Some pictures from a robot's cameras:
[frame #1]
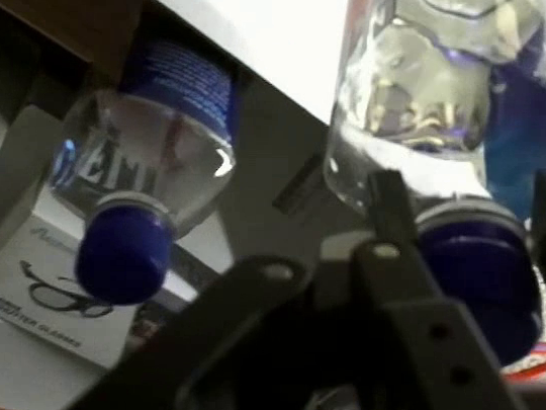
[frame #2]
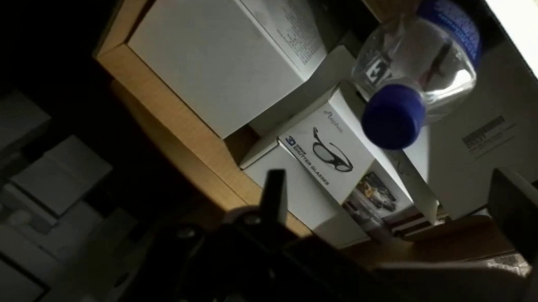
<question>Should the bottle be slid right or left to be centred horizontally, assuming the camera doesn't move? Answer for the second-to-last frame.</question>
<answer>Right.</answer>
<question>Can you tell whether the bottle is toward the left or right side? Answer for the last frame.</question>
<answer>Right.</answer>
